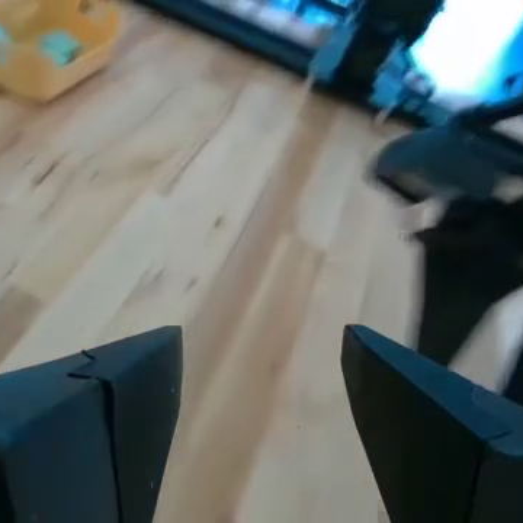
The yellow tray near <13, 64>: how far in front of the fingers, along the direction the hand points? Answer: 37.6 centimetres
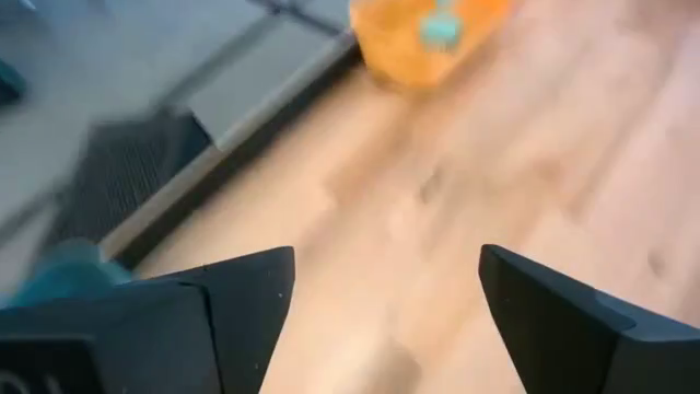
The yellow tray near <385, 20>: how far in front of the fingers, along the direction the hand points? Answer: 30.5 centimetres
